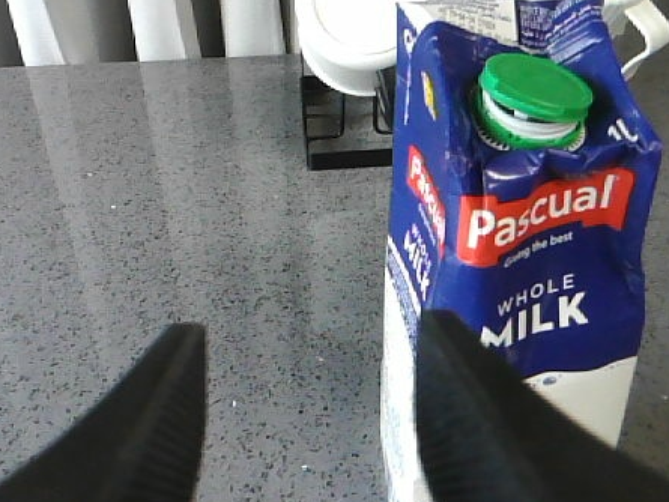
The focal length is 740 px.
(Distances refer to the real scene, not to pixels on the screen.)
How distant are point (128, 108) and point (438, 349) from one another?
21.45 inches

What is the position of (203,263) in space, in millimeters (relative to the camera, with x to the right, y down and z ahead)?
(-78, 7, 444)

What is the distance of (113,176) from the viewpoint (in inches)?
20.56

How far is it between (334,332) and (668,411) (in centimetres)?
16.3

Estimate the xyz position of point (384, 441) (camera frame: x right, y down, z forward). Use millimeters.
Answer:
(21, 80, 322)

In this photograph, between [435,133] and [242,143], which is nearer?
[435,133]

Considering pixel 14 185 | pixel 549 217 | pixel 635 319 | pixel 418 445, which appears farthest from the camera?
pixel 14 185

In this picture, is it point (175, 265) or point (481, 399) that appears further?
point (175, 265)

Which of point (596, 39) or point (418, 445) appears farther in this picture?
point (596, 39)

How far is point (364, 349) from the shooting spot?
1.271 ft

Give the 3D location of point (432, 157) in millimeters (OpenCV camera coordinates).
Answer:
(29, -27, 214)

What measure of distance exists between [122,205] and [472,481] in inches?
17.25

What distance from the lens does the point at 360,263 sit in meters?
0.440

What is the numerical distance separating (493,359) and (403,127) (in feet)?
0.504

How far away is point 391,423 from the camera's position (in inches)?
11.67

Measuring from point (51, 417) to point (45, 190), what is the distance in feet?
0.671

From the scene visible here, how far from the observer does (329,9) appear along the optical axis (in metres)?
0.420

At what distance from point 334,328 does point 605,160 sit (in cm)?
22.7

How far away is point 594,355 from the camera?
229mm

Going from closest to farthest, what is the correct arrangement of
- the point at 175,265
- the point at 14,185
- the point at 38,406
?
1. the point at 38,406
2. the point at 175,265
3. the point at 14,185

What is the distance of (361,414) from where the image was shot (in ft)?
1.167

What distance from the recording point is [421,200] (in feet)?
0.767

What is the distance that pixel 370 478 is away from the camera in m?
0.330
